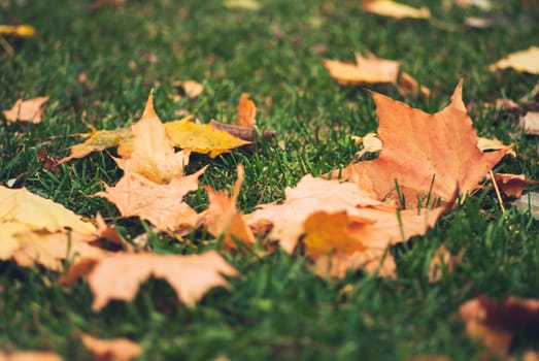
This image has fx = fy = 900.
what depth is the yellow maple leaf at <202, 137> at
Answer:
32.8 inches
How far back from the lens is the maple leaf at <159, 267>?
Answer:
24.8 inches
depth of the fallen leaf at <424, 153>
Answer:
29.7 inches
